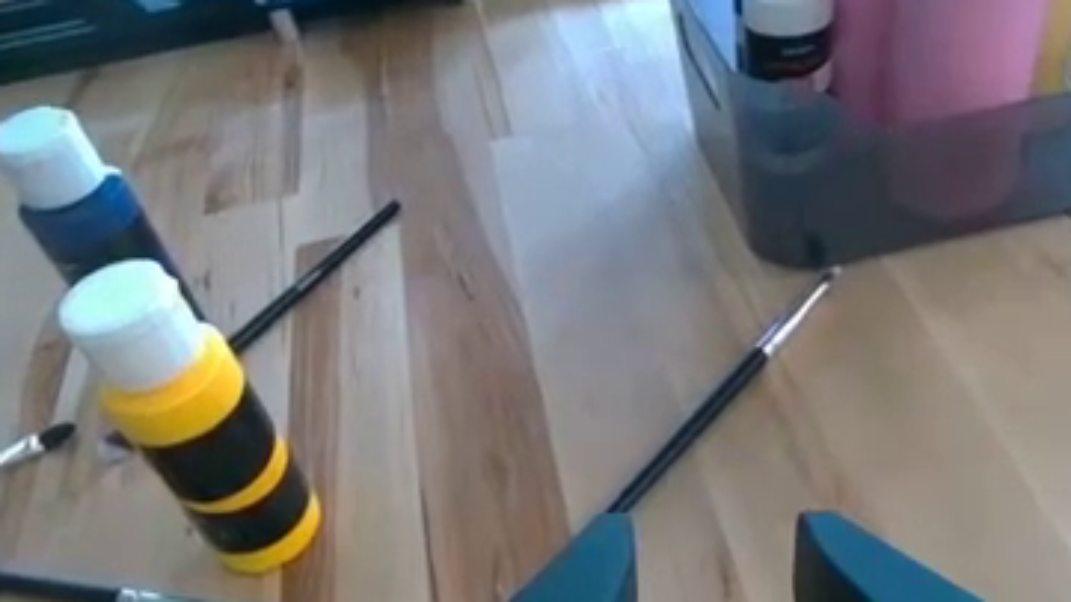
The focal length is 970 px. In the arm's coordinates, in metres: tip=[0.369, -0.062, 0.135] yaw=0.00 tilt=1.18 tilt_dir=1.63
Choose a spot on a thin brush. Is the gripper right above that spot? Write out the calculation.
Thin brush: pixel (716, 413)
Where the gripper would land: below the image
Offset right in the image ~ -0.004 m
Offset up in the image ~ 0.155 m
Image right, in the arm's axes = (cos(yaw), sin(yaw)) = (cos(0.00), sin(0.00)) = (1.000, 0.000)
Image up, in the arm's axes = (-sin(yaw), cos(yaw)) = (0.000, 1.000)
Move = offset right * image right + offset up * image up = -0.004 * (1.000, 0.000) + 0.155 * (0.000, 1.000) = (-0.004, 0.155) m
Target = tip + move = (0.369, -0.062) + (-0.004, 0.155) = (0.365, 0.093) m
Distance to move = sqrt((-0.004)**2 + 0.155**2) = 0.155 m
Lined up (within 0.02 m)? 0.155 >= 0.02, so no
